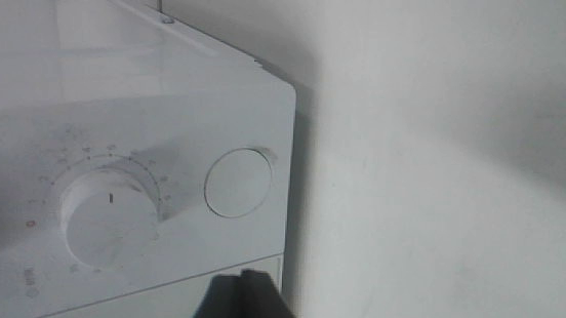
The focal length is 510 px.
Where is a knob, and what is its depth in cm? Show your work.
Pixel: (109, 212)
Opposite edges: (102, 168), (115, 268)
Apparent size = sqrt((115 - 102)**2 + (268 - 168)**2) = 101 px
True size ~ 4.1 cm
Distance from the camera = focal length * true size / apparent size = 510 * 4.1 / 101 = 20.7 cm
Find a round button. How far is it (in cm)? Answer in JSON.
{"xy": [239, 179], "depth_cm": 23.6}
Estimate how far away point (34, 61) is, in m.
0.240
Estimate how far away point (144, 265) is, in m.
0.233
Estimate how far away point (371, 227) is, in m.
0.222
